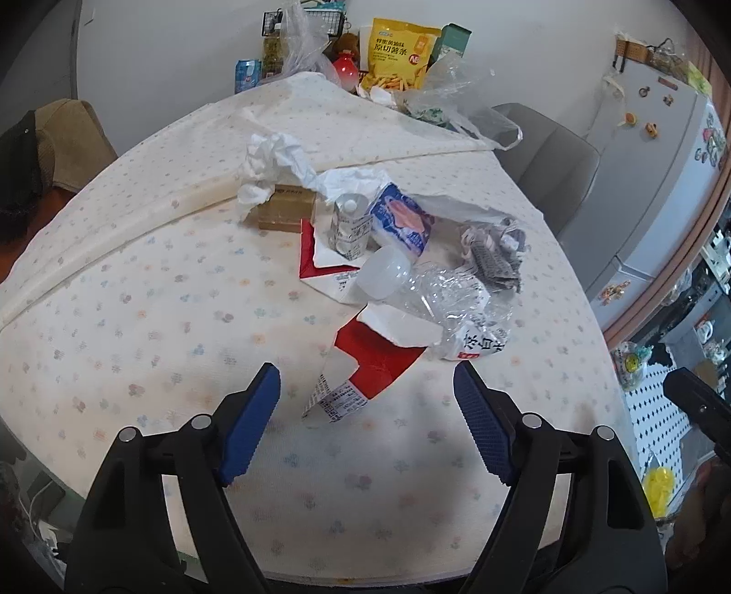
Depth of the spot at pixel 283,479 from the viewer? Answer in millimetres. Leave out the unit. 110
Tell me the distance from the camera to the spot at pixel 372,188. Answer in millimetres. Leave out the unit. 242
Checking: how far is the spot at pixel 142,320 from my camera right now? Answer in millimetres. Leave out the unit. 144
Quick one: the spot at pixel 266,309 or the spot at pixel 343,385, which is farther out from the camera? spot at pixel 266,309
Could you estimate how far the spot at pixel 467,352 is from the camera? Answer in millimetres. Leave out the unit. 163
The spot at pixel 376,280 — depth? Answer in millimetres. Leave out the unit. 162
